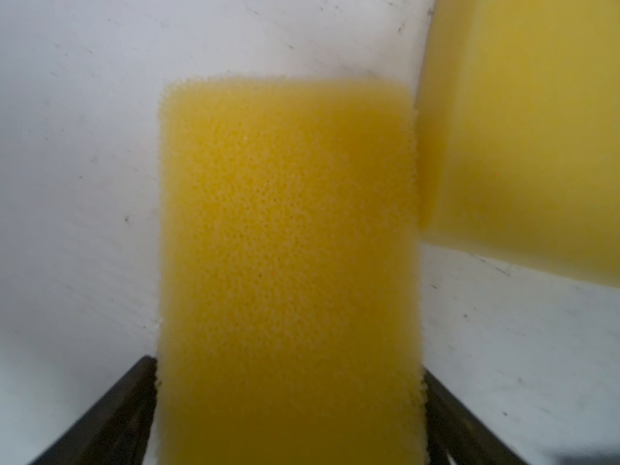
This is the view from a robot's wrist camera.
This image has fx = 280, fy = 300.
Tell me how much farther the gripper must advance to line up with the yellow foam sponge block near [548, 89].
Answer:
About 16 millimetres.
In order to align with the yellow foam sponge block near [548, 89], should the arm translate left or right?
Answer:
Right.
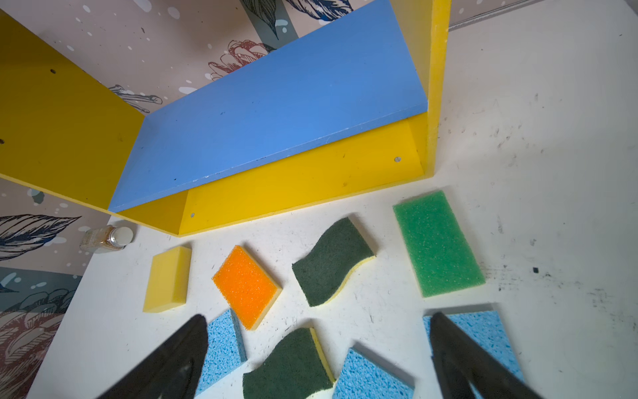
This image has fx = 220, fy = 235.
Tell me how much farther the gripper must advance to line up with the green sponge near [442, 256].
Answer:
About 148 millimetres.
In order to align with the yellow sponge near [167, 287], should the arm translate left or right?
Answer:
Left.
